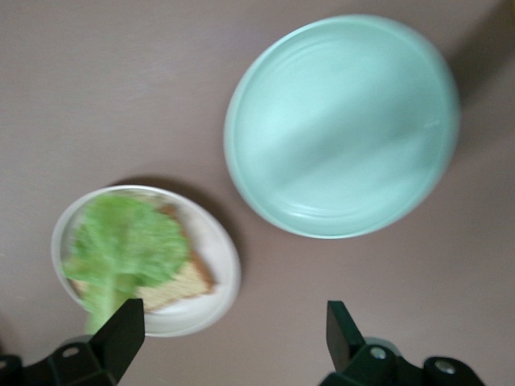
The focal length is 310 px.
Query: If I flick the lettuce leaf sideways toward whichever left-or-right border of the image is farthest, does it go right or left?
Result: Right
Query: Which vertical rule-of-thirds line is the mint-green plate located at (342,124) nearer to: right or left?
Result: Right
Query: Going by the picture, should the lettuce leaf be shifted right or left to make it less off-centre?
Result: Right
